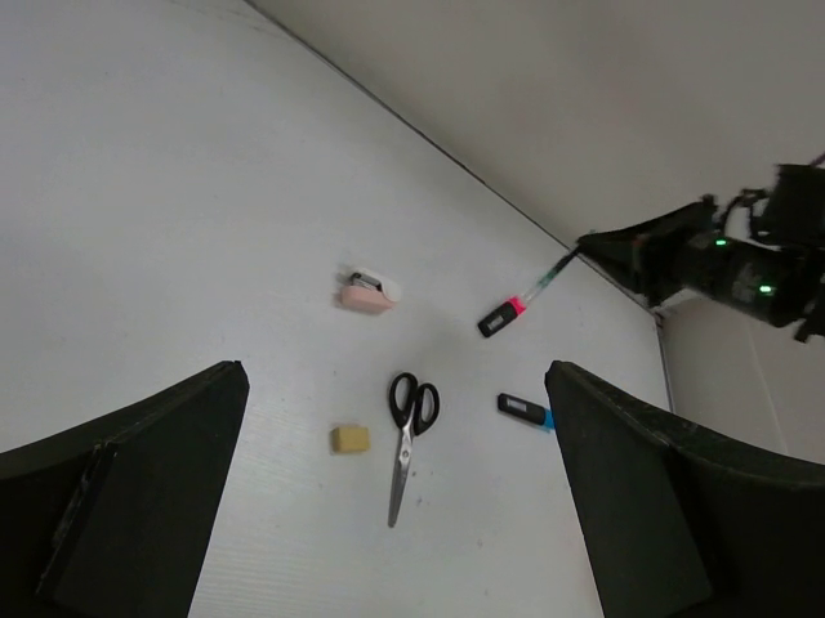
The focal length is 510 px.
Of the small yellow eraser at pixel column 351, row 438 and the scissors, the object located farther from the end-effector's fingertips is the scissors.
In the image, the sideways direction away from the pink-white eraser at pixel column 362, row 299 for the gripper is right.
